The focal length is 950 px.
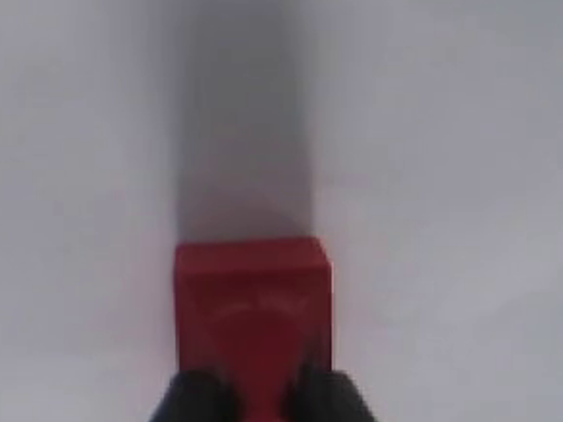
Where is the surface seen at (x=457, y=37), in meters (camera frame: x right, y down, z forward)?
(0.026, -0.026, 0.140)

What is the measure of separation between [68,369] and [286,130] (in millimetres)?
48

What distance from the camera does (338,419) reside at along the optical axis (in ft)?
0.333

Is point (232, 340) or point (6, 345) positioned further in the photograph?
point (6, 345)

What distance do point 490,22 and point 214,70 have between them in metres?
0.041

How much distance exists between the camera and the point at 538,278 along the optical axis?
0.148 metres

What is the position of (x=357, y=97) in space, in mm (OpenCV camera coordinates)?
(11, -17, 140)

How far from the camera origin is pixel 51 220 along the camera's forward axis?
137 mm

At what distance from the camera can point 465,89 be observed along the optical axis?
14.1cm

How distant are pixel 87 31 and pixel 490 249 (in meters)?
0.068

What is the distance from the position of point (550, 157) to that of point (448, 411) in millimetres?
42

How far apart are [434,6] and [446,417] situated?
0.063m

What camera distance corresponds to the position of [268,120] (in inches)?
5.45

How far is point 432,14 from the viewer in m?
0.139

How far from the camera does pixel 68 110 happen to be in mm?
134

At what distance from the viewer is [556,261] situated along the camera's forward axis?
148 mm

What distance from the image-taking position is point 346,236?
0.143 m

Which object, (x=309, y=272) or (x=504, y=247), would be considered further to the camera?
(x=504, y=247)

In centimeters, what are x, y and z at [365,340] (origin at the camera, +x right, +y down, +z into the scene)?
(1.3, 2.0, 14.6)

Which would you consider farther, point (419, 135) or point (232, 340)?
point (419, 135)

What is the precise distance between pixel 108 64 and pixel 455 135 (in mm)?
52
